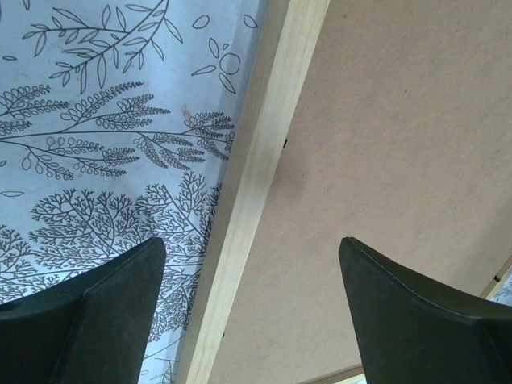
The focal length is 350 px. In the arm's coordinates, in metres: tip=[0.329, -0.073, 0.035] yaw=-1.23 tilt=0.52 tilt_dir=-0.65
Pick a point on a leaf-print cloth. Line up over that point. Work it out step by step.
Leaf-print cloth: pixel (80, 93)
Where the gripper would land: (244, 227)
Offset right in the image ≈ -0.052 m
Offset up in the image ≈ 0.064 m
Image right, in the arm's axes = (cos(yaw), sin(yaw)) = (cos(-1.23), sin(-1.23)) = (0.334, -0.942)
Image up, in the arm's axes = (-sin(yaw), cos(yaw)) = (0.942, 0.334)
Move = offset right * image right + offset up * image up = -0.052 * (0.334, -0.942) + 0.064 * (0.942, 0.334) = (0.043, 0.070) m
Target = tip + move = (0.329, -0.073) + (0.043, 0.070) = (0.372, -0.003) m
Length of the move = sqrt(0.043^2 + 0.070^2) = 0.082 m
Lined up already (within 0.02 m)? 0.082 >= 0.02, so no
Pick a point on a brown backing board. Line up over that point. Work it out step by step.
Brown backing board: pixel (426, 169)
Where the gripper would land: (244, 227)
Offset right in the image ≈ 0.119 m
Offset up in the image ≈ -0.001 m
Image right, in the arm's axes = (cos(yaw), sin(yaw)) = (cos(-1.23), sin(-1.23)) = (0.334, -0.942)
Image up, in the arm's axes = (-sin(yaw), cos(yaw)) = (0.942, 0.334)
Move = offset right * image right + offset up * image up = 0.119 * (0.334, -0.942) + (-0.001) * (0.942, 0.334) = (0.039, -0.112) m
Target = tip + move = (0.329, -0.073) + (0.039, -0.112) = (0.368, -0.185) m
Length of the move = sqrt(0.039^2 + (-0.112)^2) = 0.119 m
Lined up already (within 0.02 m)? 0.119 >= 0.02, so no
